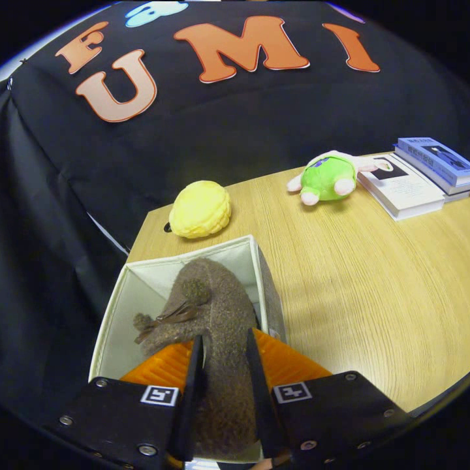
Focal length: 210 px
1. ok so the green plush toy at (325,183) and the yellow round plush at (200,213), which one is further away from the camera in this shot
The yellow round plush.
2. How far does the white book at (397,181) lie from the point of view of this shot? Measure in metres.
About 0.372 m.
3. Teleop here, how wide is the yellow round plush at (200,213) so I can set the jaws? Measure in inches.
About 5.5 in.
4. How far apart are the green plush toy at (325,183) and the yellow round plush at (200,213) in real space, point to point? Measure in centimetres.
About 28.3 cm.
